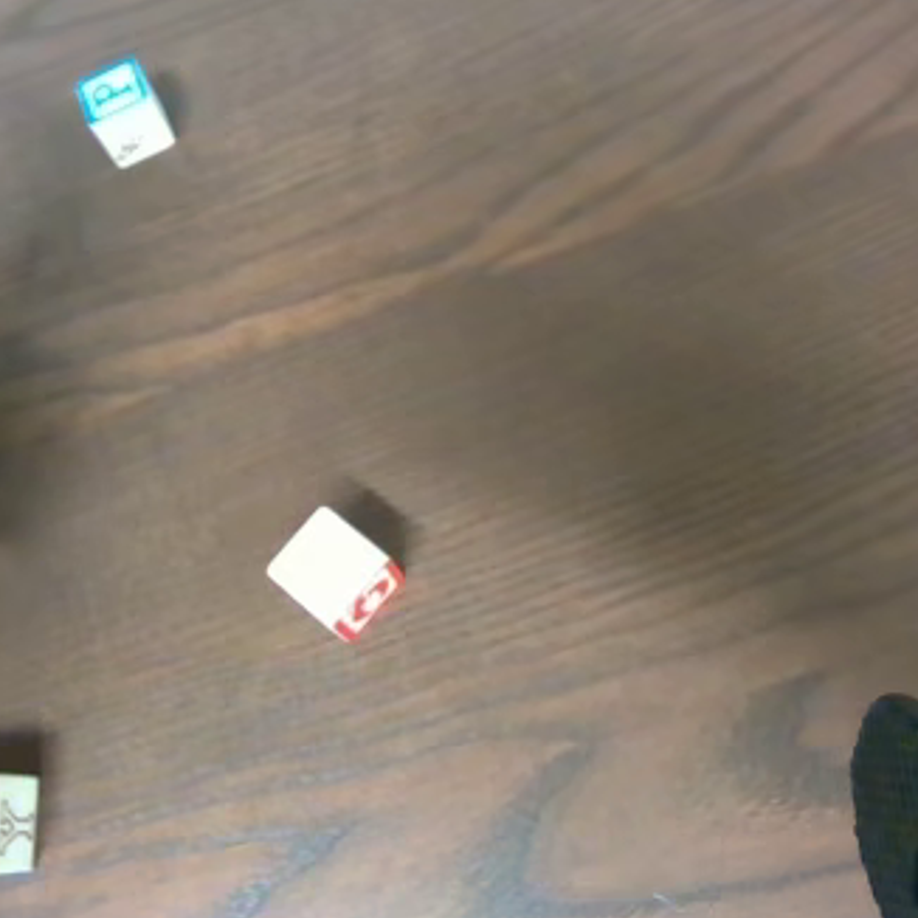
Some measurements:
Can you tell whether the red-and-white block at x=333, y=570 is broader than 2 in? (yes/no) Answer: No
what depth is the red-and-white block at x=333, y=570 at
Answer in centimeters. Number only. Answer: 30
